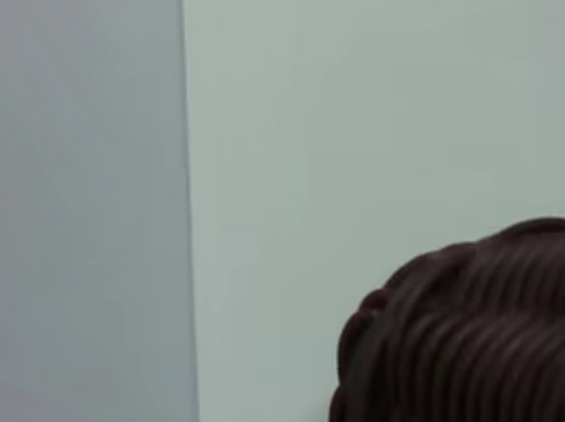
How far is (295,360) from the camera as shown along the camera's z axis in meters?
0.461

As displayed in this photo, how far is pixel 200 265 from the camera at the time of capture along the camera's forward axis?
19.10 inches

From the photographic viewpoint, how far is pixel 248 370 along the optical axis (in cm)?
46.6

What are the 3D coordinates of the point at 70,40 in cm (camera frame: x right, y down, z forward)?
(-7.2, -5.8, 43.1)

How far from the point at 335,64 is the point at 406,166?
0.053 m

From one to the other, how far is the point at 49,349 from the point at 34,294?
17 millimetres

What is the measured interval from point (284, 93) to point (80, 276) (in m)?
0.132

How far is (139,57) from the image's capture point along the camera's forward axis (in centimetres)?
48.1

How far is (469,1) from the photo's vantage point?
0.481 m

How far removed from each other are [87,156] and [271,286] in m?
0.091

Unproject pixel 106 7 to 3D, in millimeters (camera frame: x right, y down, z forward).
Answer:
(-64, -74, 463)

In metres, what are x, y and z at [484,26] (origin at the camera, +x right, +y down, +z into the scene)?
(0.074, -0.068, 0.476)

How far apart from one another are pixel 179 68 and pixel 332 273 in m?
0.110

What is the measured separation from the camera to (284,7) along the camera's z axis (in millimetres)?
510

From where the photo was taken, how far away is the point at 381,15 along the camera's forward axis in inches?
19.40

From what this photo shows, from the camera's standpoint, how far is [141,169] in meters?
0.462

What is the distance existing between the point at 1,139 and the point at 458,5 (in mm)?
191

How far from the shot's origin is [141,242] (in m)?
0.450
